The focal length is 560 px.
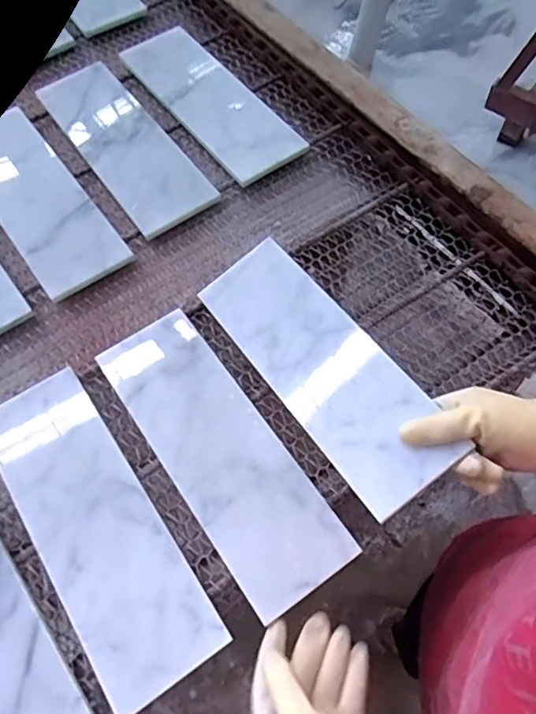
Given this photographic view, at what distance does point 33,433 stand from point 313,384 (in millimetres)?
283

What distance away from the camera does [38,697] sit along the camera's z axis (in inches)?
17.68

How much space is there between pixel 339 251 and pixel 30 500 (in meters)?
0.431

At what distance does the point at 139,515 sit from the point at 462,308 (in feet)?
1.336

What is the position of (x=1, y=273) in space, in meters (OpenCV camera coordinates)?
(-0.305, -0.096, 0.641)

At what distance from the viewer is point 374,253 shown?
0.669 meters

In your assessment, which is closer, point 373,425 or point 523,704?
point 523,704

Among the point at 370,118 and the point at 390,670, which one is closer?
the point at 370,118

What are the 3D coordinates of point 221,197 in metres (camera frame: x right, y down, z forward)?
(-0.058, -0.201, 0.704)

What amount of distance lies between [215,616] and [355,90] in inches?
28.29

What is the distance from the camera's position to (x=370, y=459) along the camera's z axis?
0.490 m

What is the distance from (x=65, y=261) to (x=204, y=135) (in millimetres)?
259

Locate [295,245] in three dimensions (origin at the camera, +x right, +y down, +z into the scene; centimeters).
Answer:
(3.4, -13.5, 67.6)

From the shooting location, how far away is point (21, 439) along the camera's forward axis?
1.821 feet

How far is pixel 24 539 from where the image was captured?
513 millimetres

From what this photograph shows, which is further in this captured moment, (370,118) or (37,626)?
(370,118)

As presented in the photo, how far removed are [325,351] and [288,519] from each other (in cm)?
16.3

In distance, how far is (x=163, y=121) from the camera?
2.610ft

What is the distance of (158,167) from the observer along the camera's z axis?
0.710m

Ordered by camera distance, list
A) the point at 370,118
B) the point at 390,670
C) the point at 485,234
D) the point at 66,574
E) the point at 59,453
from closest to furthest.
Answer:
1. the point at 66,574
2. the point at 59,453
3. the point at 485,234
4. the point at 370,118
5. the point at 390,670

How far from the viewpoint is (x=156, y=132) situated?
75.0 centimetres

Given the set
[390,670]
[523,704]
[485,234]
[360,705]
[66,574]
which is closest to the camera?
[523,704]

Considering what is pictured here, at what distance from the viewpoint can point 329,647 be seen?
1.499 feet
